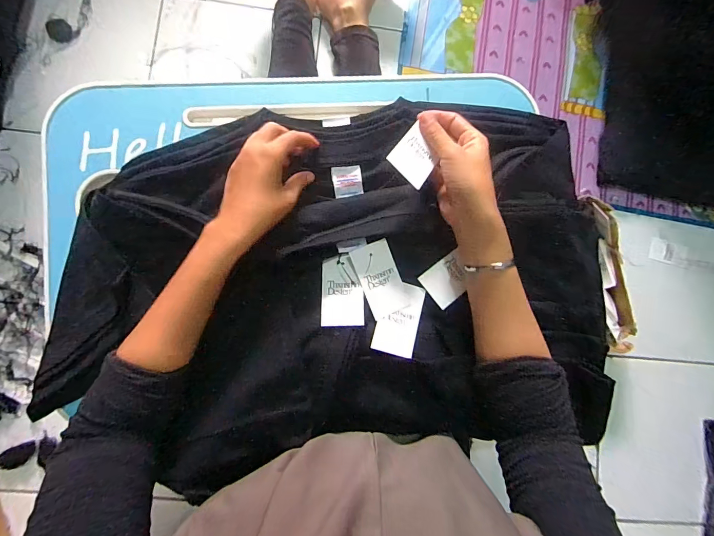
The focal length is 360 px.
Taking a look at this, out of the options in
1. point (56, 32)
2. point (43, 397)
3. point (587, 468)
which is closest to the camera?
point (587, 468)

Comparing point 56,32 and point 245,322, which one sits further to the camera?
point 56,32

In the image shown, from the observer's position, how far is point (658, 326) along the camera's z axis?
2.744 feet

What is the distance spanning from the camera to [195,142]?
41.7 cm

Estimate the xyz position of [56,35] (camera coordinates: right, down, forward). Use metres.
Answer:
(-0.555, -0.429, 0.661)

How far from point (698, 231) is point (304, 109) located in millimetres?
810

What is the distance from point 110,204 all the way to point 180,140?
114mm

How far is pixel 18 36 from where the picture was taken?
0.628 m

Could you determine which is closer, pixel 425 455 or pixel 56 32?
pixel 425 455

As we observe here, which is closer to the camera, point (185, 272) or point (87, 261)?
point (185, 272)

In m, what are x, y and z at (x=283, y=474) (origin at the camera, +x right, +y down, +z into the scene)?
(-0.059, 0.166, 0.287)

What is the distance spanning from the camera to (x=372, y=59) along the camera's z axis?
66.3 cm

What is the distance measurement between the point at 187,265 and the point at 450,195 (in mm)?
265

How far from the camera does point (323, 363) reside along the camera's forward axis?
37.5 centimetres

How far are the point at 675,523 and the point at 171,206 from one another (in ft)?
3.426

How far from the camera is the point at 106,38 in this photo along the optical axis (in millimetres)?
670

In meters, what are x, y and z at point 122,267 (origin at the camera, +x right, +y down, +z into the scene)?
(-0.238, 0.000, 0.363)

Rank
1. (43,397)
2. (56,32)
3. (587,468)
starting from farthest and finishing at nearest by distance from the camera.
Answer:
(56,32), (43,397), (587,468)

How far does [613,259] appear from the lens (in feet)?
2.100

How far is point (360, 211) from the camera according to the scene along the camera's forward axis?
40.2 cm

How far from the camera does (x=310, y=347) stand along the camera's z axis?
0.375m

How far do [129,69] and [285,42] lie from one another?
0.299 metres

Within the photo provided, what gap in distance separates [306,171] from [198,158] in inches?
4.87
